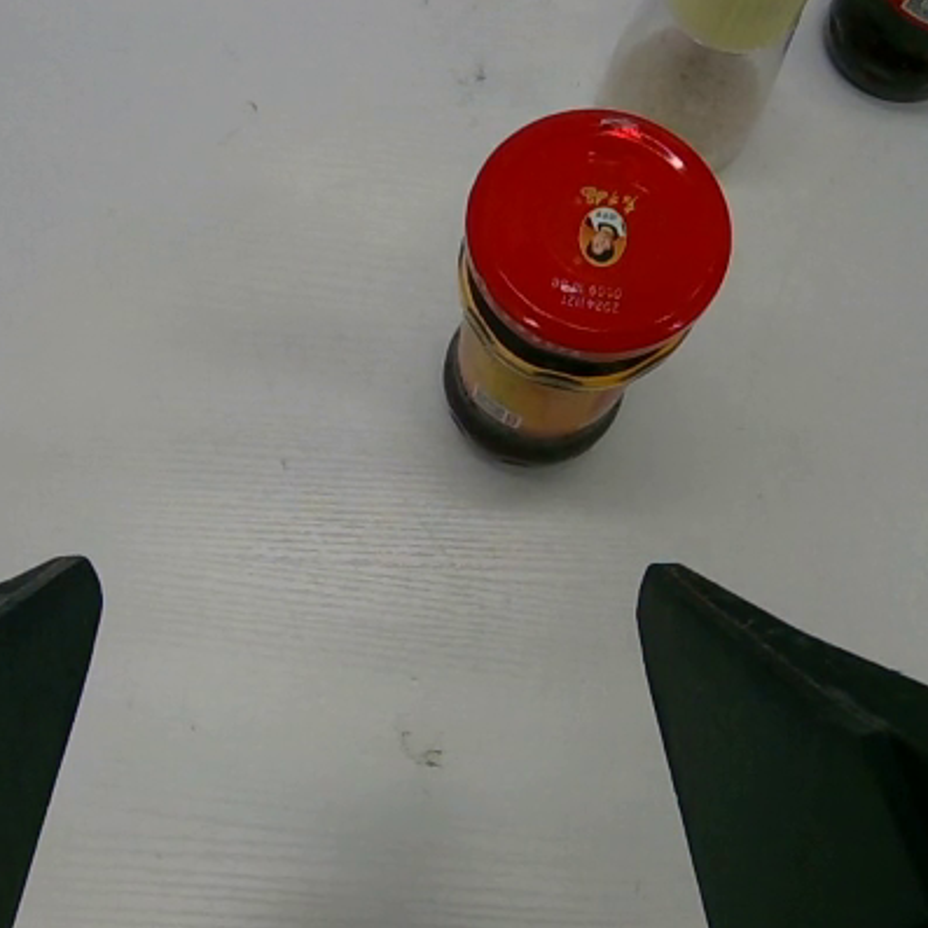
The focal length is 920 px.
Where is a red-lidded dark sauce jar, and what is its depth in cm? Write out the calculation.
Location: (594, 234)
Opposite edges: (460, 271), (705, 307)
Apparent span = √((705 − 460)² + (307 − 271)²) = 248 px
Actual span ≈ 5.9 cm
Distance from the camera = focal length × actual span / apparent span = 920 × 5.9 / 248 = 21.9 cm
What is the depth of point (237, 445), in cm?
34.4
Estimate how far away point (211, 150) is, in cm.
37.1
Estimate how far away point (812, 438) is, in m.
0.345
